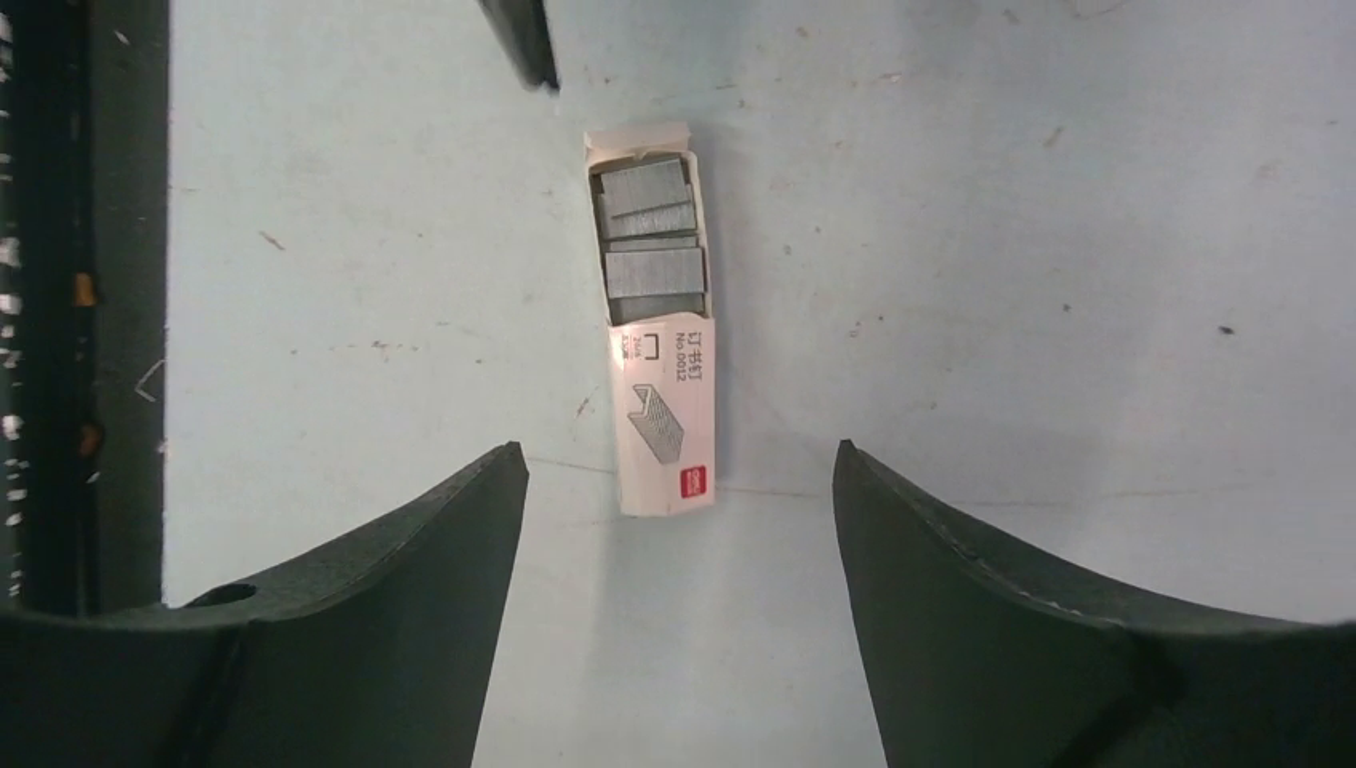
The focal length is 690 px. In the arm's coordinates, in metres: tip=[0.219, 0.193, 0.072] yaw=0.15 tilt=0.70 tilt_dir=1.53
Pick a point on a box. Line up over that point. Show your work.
Box: at (661, 348)
Going straight down, the gripper lands at: (654, 416)
Gap right in the image ≈ 0.002 m
Gap up in the image ≈ 0.019 m
Image right, in the arm's axes = (cos(yaw), sin(yaw)) = (cos(0.15), sin(0.15)) = (0.989, 0.149)
Image up, in the arm's axes = (-sin(yaw), cos(yaw)) = (-0.149, 0.989)
Move = gap right * image right + gap up * image up = 0.002 * (0.989, 0.149) + 0.019 * (-0.149, 0.989) = (-0.001, 0.019) m
Target = tip + move = (0.219, 0.193) + (-0.001, 0.019) = (0.218, 0.212) m
Distance to move = sqrt((-0.001)^2 + 0.019^2) = 0.019 m
Already lined up (within 0.02 m)? 0.019 < 0.02, so yes
